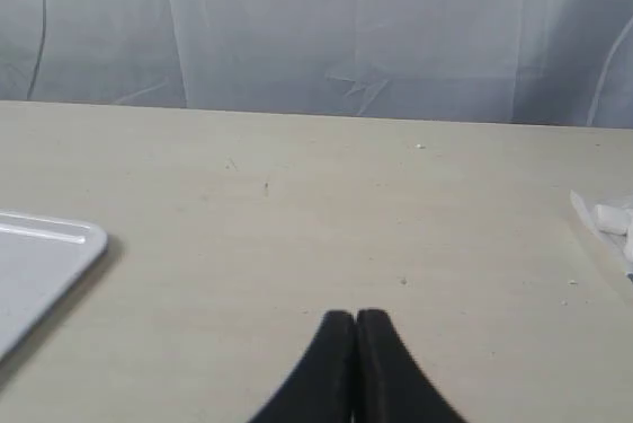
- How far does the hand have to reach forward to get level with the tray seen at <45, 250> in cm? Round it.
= 29
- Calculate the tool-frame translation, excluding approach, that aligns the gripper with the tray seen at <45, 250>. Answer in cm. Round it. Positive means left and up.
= [24, -11]
